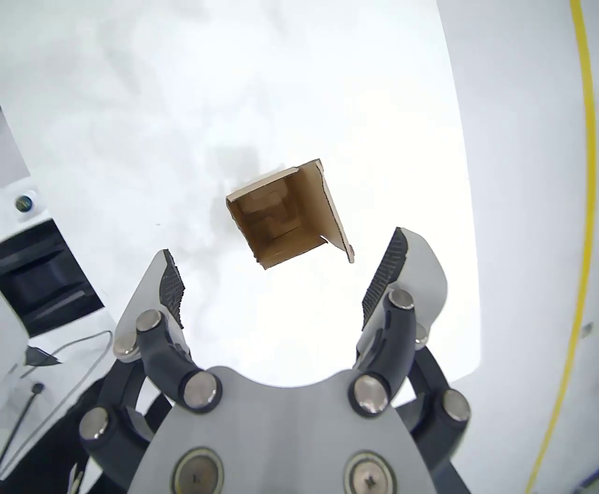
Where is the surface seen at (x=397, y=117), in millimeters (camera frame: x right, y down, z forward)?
(153, -176, 302)

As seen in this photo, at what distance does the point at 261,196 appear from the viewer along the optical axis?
316mm

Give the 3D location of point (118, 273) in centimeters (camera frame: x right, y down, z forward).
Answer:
(-24.8, 4.4, 32.5)

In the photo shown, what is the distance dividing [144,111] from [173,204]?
0.398 feet

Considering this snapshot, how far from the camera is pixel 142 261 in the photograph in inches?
12.78

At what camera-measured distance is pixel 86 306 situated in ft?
2.38

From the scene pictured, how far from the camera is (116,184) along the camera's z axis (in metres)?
0.29

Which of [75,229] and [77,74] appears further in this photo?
[75,229]

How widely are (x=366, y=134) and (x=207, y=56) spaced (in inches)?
8.91

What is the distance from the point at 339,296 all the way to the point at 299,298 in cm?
6.5

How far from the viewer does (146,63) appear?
26.0cm

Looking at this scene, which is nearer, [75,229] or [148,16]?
[148,16]

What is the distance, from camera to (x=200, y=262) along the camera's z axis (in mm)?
333

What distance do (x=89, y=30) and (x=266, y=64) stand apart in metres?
0.22

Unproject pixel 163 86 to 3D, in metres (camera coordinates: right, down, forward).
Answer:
(-0.154, -0.195, 0.269)

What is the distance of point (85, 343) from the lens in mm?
1107

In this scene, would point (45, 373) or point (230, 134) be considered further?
point (45, 373)

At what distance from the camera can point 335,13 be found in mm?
263

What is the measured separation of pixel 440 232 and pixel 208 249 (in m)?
0.36

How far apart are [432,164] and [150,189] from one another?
405 millimetres

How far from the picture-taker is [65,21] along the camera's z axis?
0.23m
